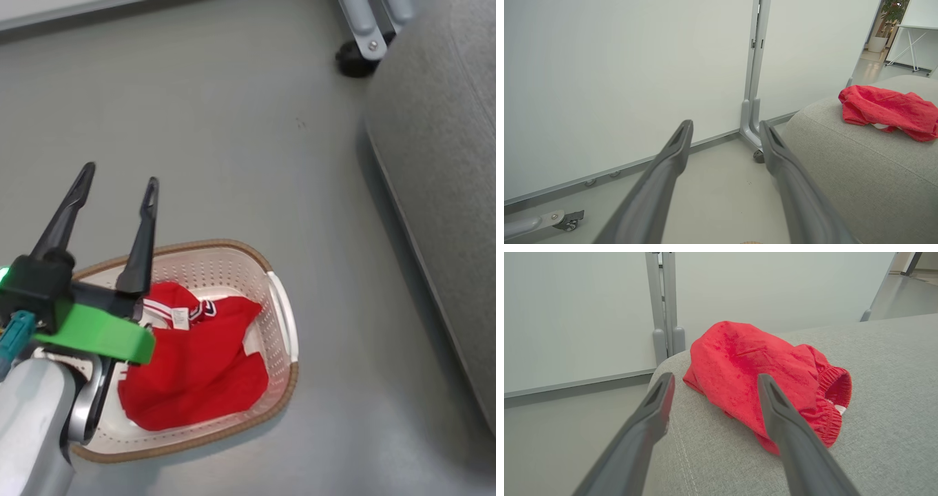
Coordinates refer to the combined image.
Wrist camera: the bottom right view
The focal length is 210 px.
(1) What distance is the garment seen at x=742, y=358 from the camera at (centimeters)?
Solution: 26.0 centimeters
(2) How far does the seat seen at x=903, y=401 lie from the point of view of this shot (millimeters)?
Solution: 282 millimeters
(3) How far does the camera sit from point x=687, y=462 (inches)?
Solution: 9.2 inches
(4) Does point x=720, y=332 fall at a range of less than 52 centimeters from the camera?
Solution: yes
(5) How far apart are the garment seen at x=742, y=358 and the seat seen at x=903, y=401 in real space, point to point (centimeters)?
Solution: 22.1 centimeters
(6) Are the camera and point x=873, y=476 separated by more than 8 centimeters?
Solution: yes
